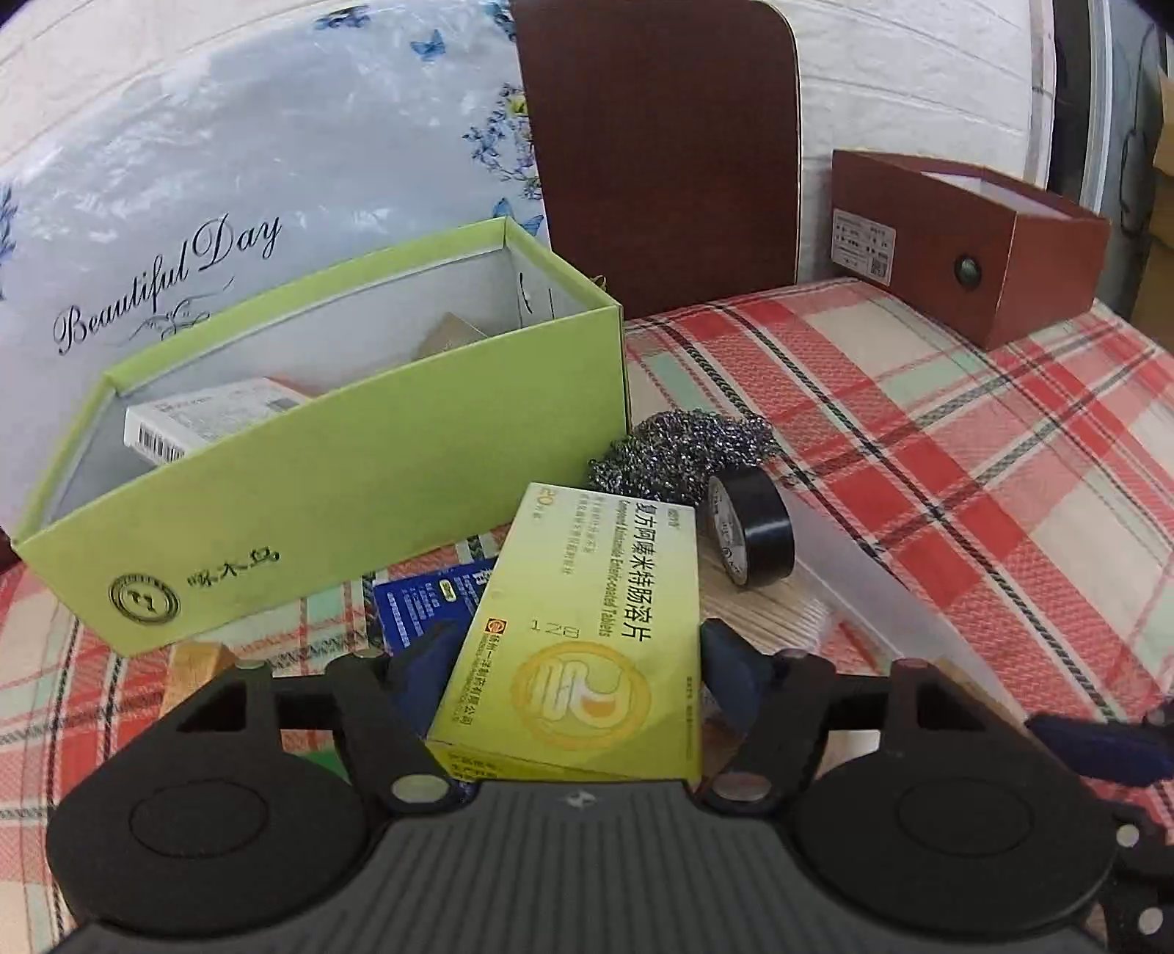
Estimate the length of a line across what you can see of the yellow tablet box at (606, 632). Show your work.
True size ≈ 5.8 cm
Edges: (469, 630), (698, 634)
Size in pixels = √((698 − 469)² + (634 − 630)²) = 229 px
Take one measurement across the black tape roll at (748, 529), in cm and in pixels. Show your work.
True size ≈ 4.7 cm
Edges: (723, 469), (774, 581)
Size in pixels = √((774 − 723)² + (581 − 469)²) = 123 px
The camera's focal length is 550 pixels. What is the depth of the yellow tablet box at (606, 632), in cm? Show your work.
Depth = focal length × true size ÷ size in pixels = 550 × 5.8 ÷ 229 = 13.9 cm
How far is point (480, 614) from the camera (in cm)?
13.7
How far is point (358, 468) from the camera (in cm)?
18.7
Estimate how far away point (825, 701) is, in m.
0.080
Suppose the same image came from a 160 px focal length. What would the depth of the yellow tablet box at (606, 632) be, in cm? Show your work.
Depth = focal length × true size ÷ size in pixels = 160 × 5.8 ÷ 229 = 4.1 cm
